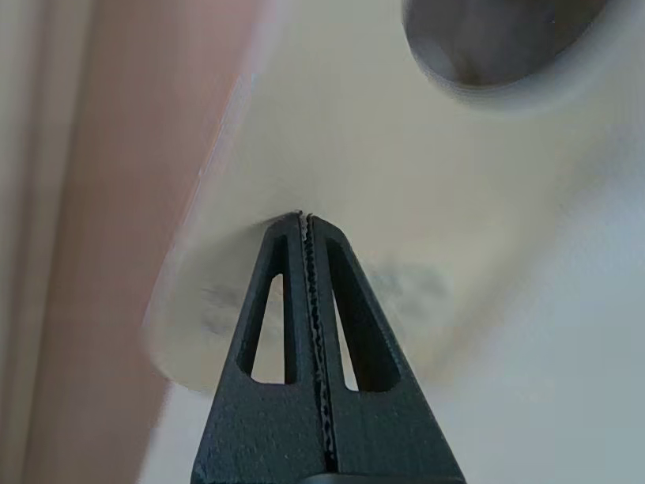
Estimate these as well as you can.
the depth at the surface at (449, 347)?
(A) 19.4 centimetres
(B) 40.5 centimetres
(A)
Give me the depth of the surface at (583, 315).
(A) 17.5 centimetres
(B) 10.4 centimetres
(A)
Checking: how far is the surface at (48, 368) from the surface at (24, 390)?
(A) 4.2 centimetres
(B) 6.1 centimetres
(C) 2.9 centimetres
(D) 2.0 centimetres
(A)
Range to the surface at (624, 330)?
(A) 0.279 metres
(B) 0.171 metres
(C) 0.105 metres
(B)
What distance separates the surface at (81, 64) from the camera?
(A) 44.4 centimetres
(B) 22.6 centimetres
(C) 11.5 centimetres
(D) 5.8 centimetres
(A)
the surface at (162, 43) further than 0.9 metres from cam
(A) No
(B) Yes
(A)
